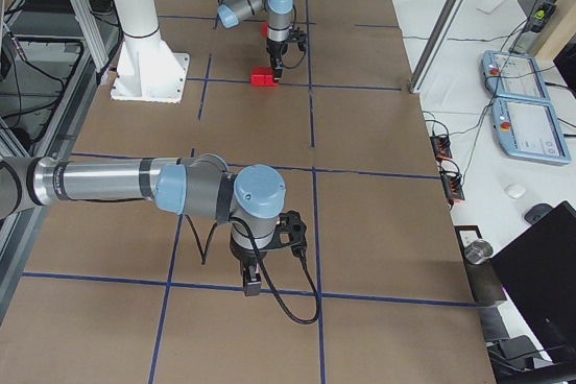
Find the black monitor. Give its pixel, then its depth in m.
(537, 269), 0.855 m
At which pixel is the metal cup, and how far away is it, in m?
(477, 253), 1.085 m
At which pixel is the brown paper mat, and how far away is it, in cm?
(152, 325), 96.5 cm
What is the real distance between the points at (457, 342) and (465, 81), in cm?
114.4
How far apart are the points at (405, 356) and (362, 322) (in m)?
0.117
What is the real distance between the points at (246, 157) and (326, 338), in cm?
59.5
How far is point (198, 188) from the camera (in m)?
0.571
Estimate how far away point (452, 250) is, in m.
1.079
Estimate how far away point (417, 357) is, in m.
0.919
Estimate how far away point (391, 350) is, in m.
0.930
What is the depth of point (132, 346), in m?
0.934
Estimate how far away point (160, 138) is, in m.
1.312
